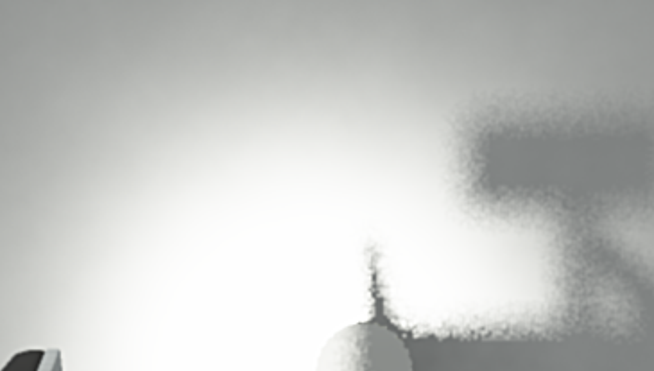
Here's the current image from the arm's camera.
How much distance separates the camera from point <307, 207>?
Estimated at 517 millimeters.
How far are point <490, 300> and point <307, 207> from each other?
They're about 104 millimeters apart.
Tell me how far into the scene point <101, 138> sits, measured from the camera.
Its depth is about 528 millimeters.
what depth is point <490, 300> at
Around 505 millimeters.
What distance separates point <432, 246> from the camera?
The depth is 510 millimeters.
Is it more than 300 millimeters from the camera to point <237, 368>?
Yep
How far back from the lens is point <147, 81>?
It's about 530 millimeters away.
